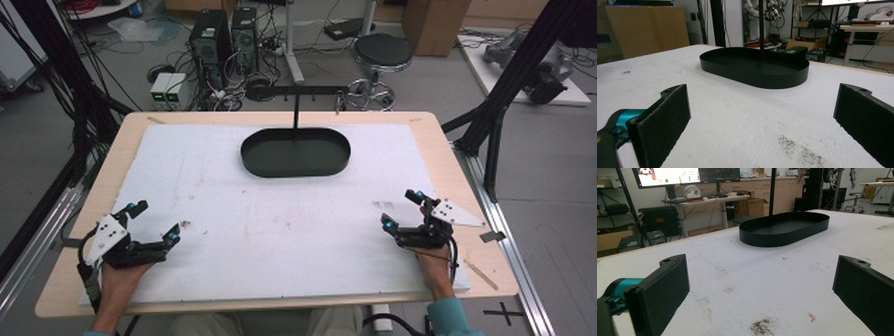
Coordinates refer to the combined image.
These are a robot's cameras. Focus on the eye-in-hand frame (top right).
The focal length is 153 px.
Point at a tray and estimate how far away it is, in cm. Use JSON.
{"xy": [754, 66], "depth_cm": 40.6}
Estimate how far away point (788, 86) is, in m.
0.286
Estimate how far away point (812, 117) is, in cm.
20.7
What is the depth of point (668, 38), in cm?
185.1
